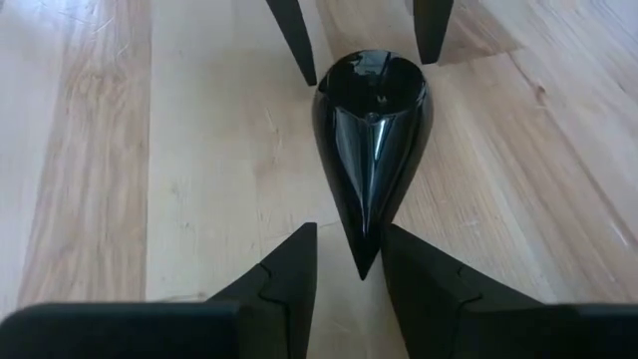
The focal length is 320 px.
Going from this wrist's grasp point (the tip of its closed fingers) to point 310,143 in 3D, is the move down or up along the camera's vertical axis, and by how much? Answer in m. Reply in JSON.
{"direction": "up", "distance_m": 0.034}

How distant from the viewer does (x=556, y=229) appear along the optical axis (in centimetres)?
10.8

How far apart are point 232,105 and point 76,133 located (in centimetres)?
7.4

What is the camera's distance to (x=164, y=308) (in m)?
0.035

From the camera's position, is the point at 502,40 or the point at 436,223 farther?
the point at 502,40

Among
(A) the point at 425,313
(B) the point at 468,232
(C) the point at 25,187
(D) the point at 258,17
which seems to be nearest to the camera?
(A) the point at 425,313

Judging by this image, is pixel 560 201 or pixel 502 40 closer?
pixel 560 201

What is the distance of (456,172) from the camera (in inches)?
4.75

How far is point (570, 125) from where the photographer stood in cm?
12.4

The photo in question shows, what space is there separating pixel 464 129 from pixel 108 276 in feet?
0.479

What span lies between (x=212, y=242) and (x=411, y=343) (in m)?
0.075

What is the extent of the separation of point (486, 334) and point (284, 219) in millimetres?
80

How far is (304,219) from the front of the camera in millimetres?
119

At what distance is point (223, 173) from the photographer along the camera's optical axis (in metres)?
0.131

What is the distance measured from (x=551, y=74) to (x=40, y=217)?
0.220 meters

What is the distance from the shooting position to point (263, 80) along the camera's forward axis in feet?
0.489

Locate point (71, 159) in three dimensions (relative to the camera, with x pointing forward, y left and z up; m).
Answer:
(0.141, 0.109, 0.009)

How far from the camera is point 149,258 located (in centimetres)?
11.8

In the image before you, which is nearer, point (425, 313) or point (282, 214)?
point (425, 313)

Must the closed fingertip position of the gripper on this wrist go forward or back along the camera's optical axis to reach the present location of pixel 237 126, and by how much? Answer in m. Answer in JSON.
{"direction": "forward", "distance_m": 0.030}

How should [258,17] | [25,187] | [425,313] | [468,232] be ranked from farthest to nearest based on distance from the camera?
[258,17], [25,187], [468,232], [425,313]

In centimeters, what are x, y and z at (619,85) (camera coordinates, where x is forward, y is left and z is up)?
(12.9, -12.1, 3.8)

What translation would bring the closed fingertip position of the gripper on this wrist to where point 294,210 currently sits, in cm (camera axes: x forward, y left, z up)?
(1.1, 2.0, 0.7)

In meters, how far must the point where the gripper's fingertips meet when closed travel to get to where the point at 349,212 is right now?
0.008

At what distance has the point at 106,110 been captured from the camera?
0.151 metres

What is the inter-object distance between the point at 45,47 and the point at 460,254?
22.9 cm

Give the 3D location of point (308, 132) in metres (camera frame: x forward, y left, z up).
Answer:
(0.135, 0.005, 0.020)
